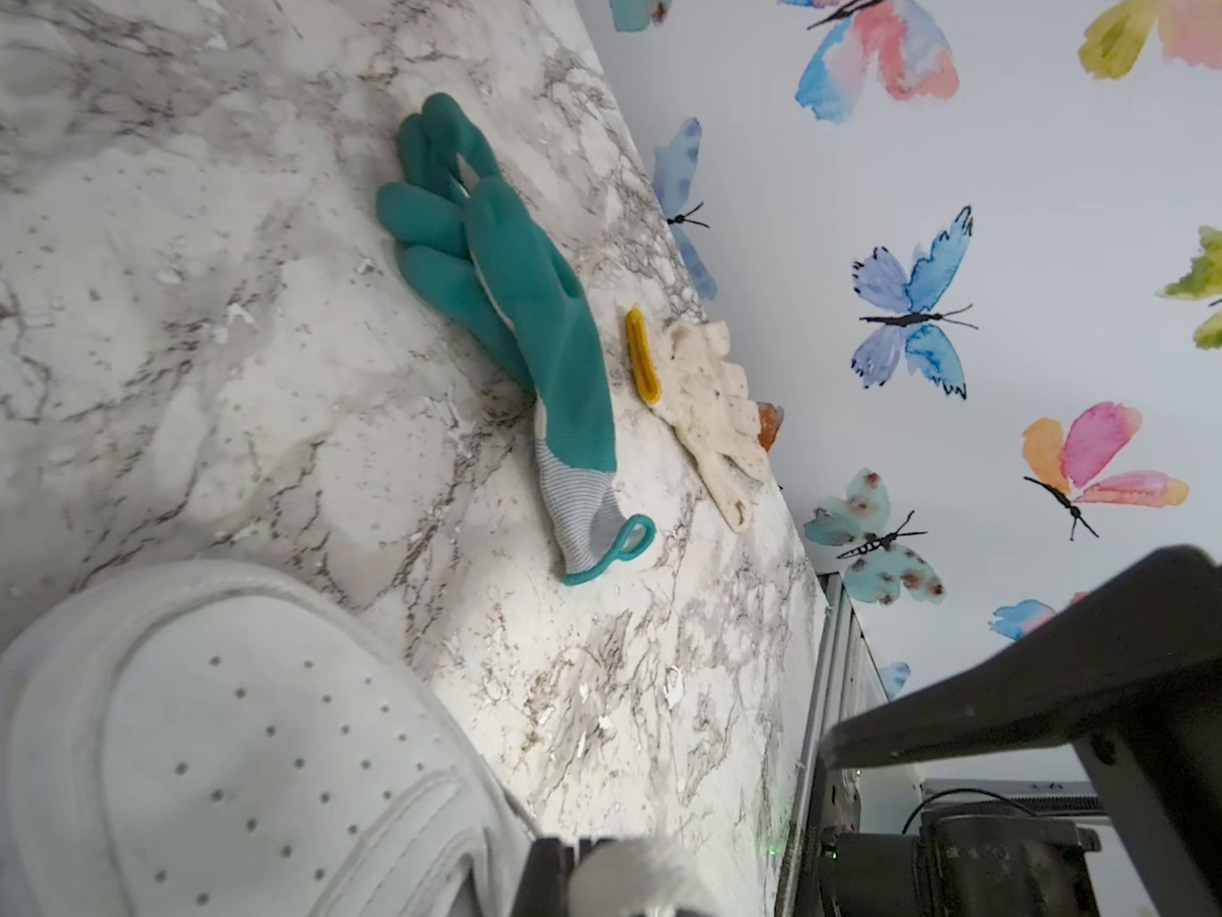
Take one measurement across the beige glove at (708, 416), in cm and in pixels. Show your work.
Real span ≈ 15.1 cm
Edge pixels: (672, 325), (750, 521)
Apparent span = √((750 − 672)² + (521 − 325)²) = 211 px
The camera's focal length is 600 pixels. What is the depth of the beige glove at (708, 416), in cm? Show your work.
Distance from the camera = focal length × real span / apparent span = 600 × 15.1 / 211 = 42.9 cm
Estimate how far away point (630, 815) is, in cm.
28.5
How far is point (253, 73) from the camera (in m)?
0.215
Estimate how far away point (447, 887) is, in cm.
12.7
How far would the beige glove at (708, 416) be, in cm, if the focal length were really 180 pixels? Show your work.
Distance from the camera = focal length × real span / apparent span = 180 × 15.1 / 211 = 12.9 cm
